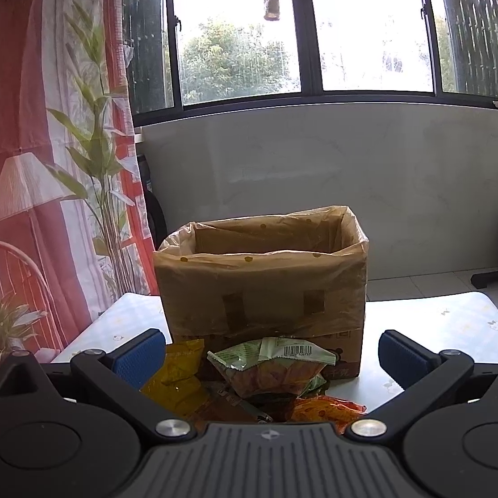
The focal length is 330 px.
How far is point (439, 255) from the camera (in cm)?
179.3
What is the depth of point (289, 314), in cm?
45.5
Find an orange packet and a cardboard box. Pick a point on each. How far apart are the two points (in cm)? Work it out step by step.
Orange packet: pixel (326, 408), depth ≈ 34.8 cm
Cardboard box: pixel (264, 286), depth ≈ 44.0 cm
Offset across the image ≈ 15.2 cm
Depth offset = 44.0 - 34.8 = 9.2 cm
Total distance = √(offset across the image² + depth offset²) = √(15.2² + 9.2²) = 17.8 cm
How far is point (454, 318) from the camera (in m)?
0.601
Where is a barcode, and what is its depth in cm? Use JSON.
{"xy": [298, 351], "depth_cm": 38.8}
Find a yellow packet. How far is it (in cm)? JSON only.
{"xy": [179, 373], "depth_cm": 40.7}
